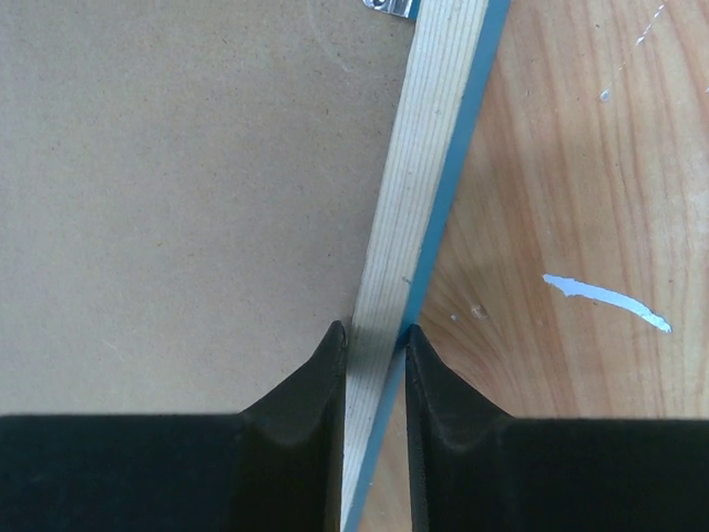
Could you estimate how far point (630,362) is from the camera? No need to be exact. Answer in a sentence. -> From the lens, point (630,362) is about 0.12 meters away.
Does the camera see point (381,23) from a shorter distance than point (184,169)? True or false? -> true
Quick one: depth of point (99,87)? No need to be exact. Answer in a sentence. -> The scene depth at point (99,87) is 0.16 meters.
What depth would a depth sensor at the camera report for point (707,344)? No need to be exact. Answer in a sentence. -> In camera coordinates, point (707,344) has a depth of 0.11 meters.
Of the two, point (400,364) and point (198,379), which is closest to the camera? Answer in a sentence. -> When point (400,364) and point (198,379) are compared by distance to the camera, the closer is point (400,364).
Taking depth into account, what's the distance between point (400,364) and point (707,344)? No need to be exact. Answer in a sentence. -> Point (400,364) and point (707,344) are 0.08 meters apart.
